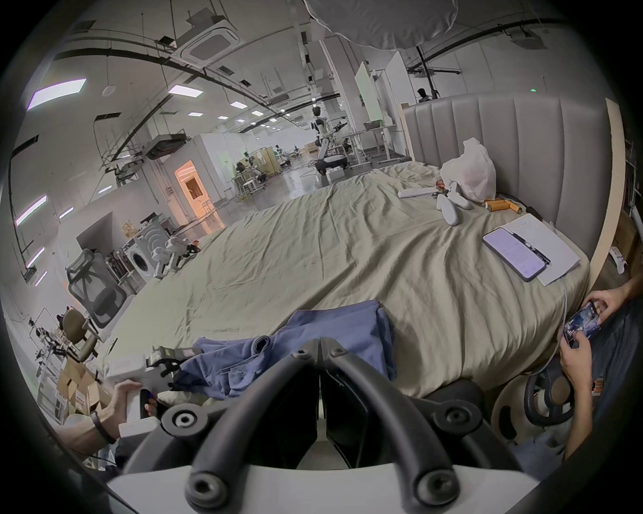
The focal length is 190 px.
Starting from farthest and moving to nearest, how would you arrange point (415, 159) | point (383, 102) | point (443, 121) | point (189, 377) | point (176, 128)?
1. point (176, 128)
2. point (383, 102)
3. point (415, 159)
4. point (443, 121)
5. point (189, 377)

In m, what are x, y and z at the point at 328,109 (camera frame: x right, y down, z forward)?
(0.275, -5.572, 5.875)

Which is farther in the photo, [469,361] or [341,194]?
[341,194]

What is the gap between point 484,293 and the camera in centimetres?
25.2

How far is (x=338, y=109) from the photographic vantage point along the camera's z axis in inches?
229.73

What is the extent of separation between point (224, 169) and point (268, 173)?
1.787 m

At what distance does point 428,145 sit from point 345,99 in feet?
17.520

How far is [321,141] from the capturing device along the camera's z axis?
369.6cm

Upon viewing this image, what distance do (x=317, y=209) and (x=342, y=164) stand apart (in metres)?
3.419

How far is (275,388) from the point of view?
6.0 cm

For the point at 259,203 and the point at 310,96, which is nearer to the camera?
the point at 259,203

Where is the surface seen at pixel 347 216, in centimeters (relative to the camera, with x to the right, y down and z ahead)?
(9.3, -14.7, 67.1)

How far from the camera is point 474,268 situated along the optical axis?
0.992ft

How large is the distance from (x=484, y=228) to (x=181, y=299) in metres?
1.008

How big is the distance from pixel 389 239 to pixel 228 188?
7.406 metres

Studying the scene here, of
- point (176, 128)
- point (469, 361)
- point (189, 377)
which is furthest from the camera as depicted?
point (176, 128)

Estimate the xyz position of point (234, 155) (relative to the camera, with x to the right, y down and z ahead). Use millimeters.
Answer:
(-3476, -4027, 6440)

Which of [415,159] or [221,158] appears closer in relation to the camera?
[415,159]

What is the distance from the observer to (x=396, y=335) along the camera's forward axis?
26.9cm

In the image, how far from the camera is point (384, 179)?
2.888 feet

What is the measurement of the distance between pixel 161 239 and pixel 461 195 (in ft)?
11.135

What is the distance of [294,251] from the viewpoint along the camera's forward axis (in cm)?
59.1

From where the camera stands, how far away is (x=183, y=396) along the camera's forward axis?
256mm
